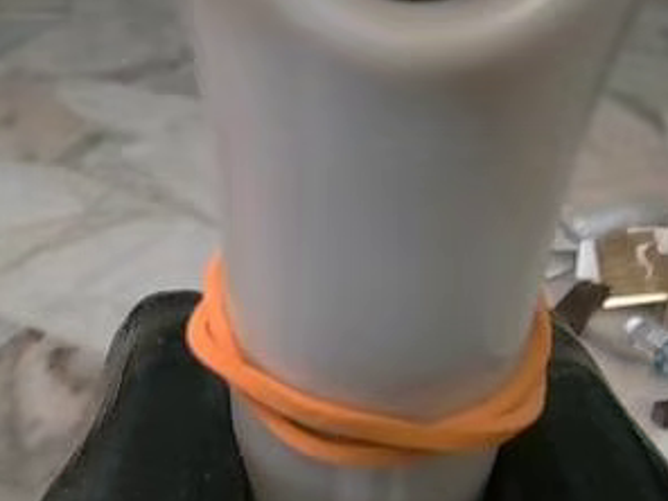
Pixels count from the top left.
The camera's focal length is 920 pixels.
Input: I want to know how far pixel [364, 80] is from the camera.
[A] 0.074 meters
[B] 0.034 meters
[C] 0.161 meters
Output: [A]
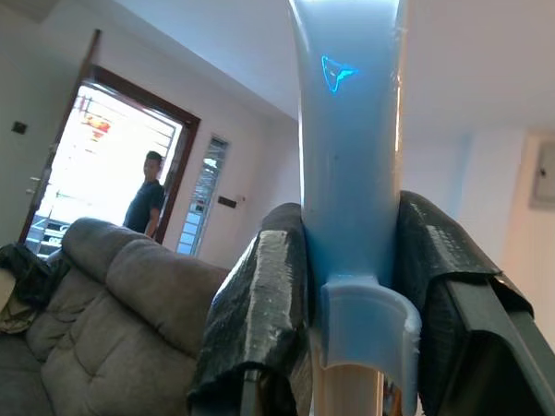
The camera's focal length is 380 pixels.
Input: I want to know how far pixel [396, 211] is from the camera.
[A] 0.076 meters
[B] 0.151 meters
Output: [A]
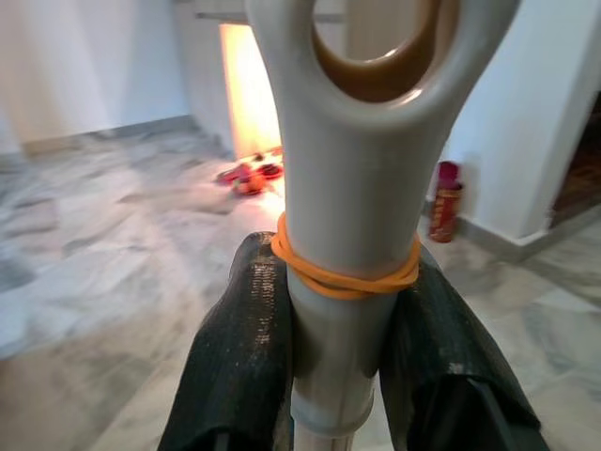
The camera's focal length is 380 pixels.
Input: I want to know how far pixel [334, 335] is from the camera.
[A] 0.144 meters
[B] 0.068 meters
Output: [B]
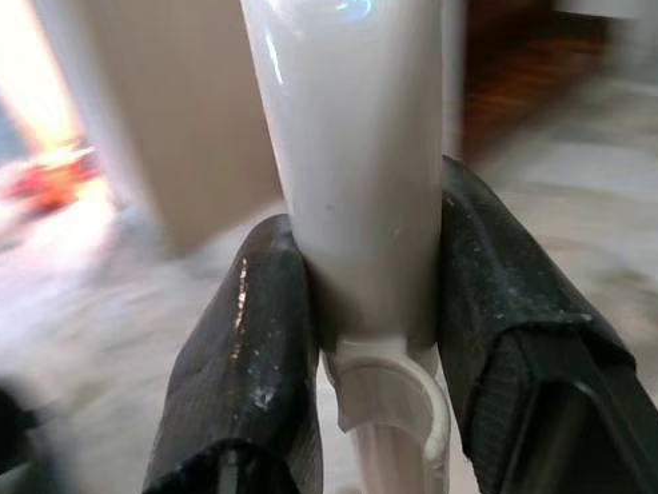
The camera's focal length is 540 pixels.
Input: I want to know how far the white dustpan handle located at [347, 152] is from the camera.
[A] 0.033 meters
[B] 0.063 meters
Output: [B]
